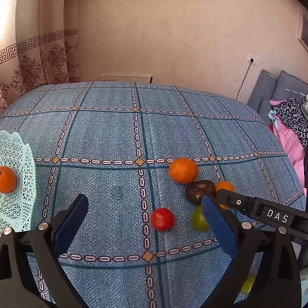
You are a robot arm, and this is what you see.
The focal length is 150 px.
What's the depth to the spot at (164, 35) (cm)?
81.8 centimeters
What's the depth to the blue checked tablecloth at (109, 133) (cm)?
23.9 centimeters
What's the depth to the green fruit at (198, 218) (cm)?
15.0 centimeters
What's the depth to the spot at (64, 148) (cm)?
19.7 centimeters
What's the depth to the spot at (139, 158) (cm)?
21.9 centimeters
